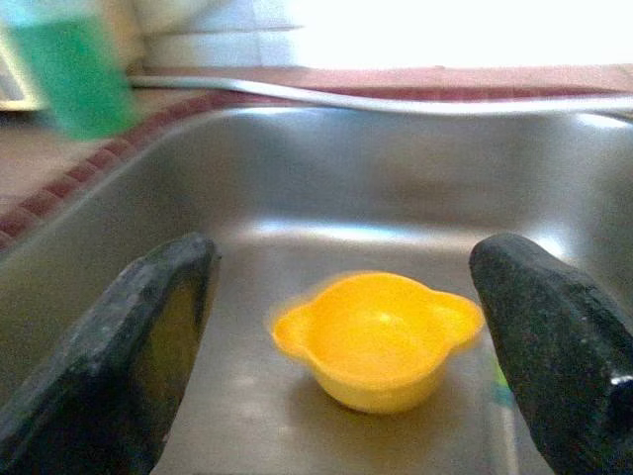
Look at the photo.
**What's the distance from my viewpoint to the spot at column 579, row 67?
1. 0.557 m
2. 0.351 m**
2

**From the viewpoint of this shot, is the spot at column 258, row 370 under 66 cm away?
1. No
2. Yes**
2

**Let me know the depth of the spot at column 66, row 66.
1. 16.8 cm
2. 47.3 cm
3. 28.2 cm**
3

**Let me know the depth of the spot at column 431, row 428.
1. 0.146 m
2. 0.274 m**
2

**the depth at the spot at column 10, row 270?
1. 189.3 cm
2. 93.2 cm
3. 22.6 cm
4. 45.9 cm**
3

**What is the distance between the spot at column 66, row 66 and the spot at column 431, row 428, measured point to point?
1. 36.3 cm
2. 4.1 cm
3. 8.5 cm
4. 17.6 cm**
1

